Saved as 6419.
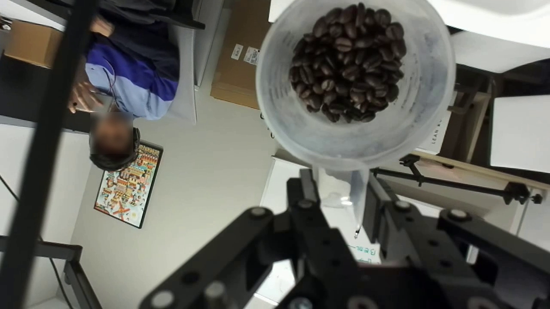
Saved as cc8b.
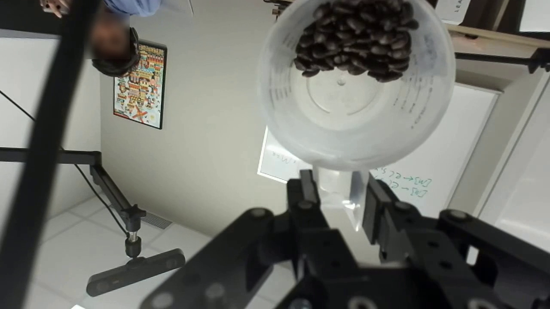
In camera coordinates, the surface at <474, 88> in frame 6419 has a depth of 4.7 feet.
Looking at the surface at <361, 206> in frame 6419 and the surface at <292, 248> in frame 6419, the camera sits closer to the surface at <292, 248> in frame 6419.
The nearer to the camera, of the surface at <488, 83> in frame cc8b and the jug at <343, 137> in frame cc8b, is the jug at <343, 137> in frame cc8b.
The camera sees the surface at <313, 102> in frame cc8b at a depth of 0.5 feet.
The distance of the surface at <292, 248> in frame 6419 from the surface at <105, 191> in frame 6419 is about 10.2 feet.
